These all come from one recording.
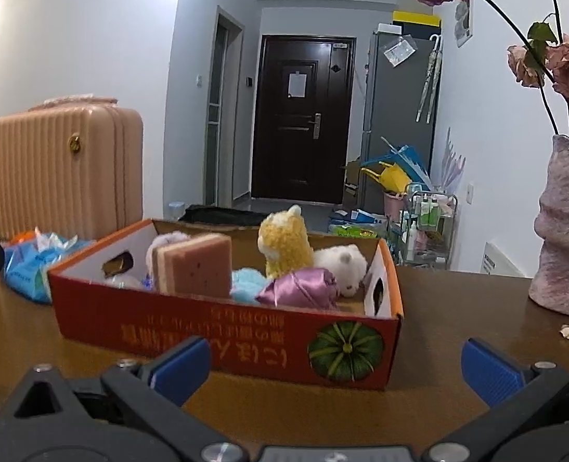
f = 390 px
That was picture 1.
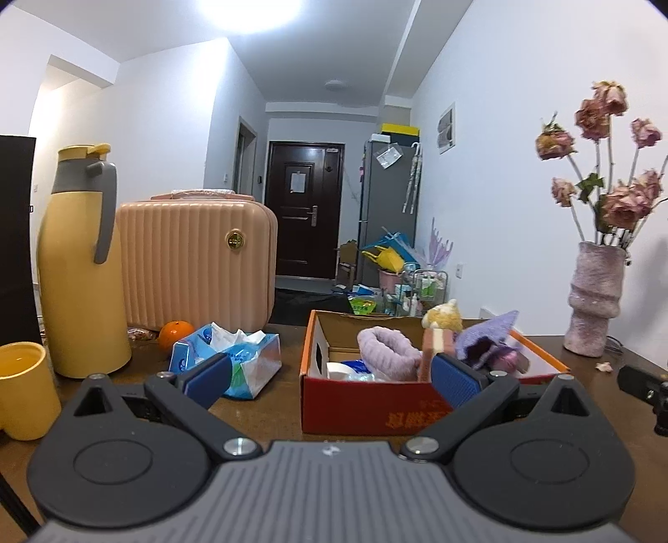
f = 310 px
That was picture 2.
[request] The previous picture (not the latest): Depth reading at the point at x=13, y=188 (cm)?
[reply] roughly 54.8 cm
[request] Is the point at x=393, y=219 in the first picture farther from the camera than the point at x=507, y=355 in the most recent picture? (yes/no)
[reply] yes
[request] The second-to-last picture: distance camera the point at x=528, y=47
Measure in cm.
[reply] roughly 34.2 cm
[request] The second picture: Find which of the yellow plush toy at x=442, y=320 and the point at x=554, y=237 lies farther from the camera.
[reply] the point at x=554, y=237
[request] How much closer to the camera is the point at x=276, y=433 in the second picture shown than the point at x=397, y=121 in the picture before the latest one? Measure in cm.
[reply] 252.5 cm
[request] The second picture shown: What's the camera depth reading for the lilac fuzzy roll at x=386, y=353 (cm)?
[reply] roughly 34.6 cm
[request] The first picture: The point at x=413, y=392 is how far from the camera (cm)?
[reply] roughly 29.0 cm
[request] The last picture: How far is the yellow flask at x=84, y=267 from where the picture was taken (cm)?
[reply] roughly 29.4 cm
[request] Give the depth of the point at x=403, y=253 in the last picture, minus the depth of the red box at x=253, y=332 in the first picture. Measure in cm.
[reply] 227.8 cm
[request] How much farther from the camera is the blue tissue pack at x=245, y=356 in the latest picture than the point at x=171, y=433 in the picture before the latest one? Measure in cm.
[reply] 30.2 cm
